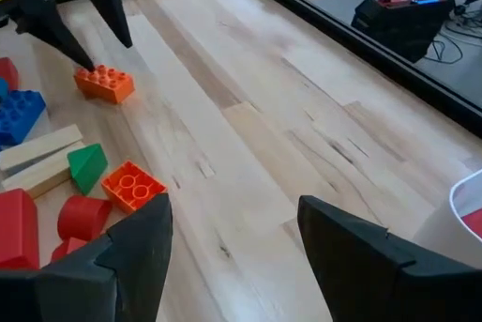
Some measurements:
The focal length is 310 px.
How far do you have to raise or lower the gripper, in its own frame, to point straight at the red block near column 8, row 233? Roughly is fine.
down: 3 inches
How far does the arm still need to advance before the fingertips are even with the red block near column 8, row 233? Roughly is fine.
3 inches
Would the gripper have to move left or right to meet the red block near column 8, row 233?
left
